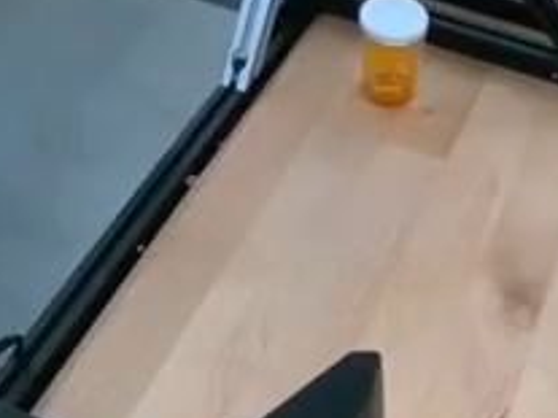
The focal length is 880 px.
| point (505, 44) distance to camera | 65.2 cm |
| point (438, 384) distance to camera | 48.6 cm |
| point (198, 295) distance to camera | 53.6 cm |
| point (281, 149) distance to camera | 61.1 cm |
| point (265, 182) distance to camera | 59.3 cm |
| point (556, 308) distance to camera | 51.3 cm |
